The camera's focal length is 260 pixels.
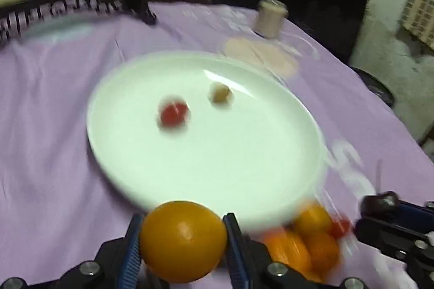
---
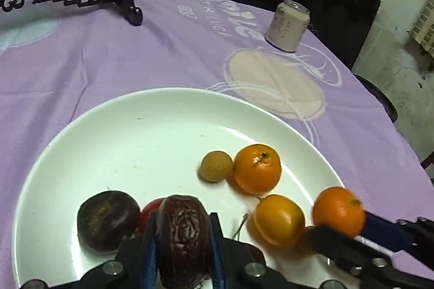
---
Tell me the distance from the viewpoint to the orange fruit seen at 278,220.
About 16.7 cm
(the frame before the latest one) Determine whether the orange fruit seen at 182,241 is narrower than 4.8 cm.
Yes
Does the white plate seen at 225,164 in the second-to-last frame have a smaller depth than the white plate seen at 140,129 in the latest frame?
No
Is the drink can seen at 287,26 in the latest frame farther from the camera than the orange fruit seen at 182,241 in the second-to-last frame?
Yes
